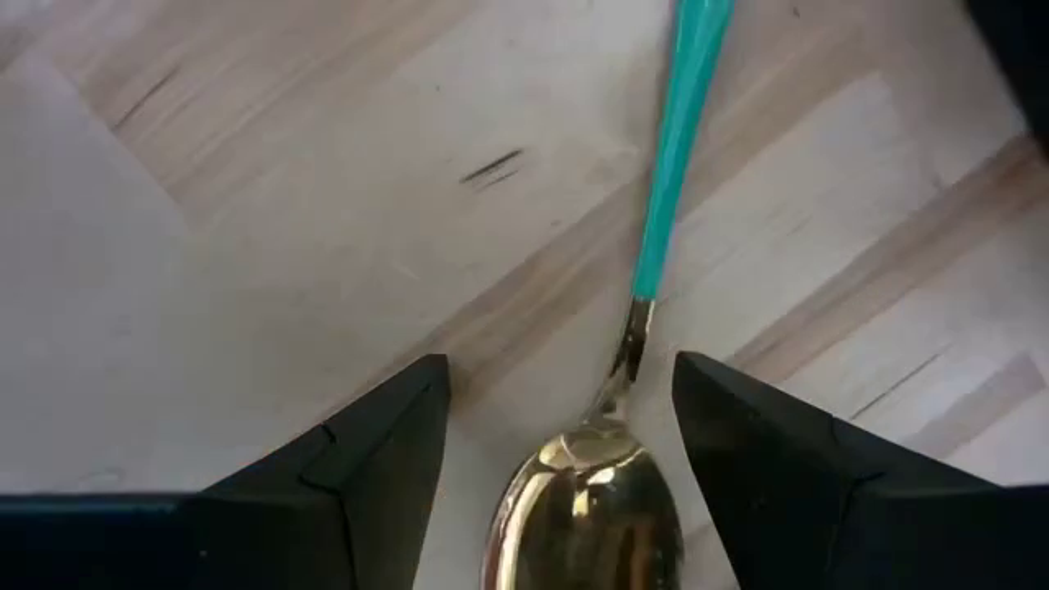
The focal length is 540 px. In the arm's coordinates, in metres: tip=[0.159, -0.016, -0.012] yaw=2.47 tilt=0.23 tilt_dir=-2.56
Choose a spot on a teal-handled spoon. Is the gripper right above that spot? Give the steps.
Teal-handled spoon: pixel (630, 377)
Spot straight below the gripper: (570, 377)
Error right in the image ≈ 0.013 m
Error up in the image ≈ 0.000 m
Image right, in the arm's axes = (cos(yaw), sin(yaw)) = (cos(2.47), sin(2.47)) = (-0.783, 0.622)
Image up, in the arm's axes = (-sin(yaw), cos(yaw)) = (-0.622, -0.783)
Move = error right · image right + error up · image up = 0.013 · (-0.783, 0.622) + 0.000 · (-0.622, -0.783) = (-0.010, 0.008) m
New position = tip + move = (0.159, -0.016) + (-0.010, 0.008) = (0.149, -0.008) m
Distance to move = √((-0.010)² + 0.008²) = 0.013 m
Lined up (within 0.02 m)? 0.013 < 0.02, so yes
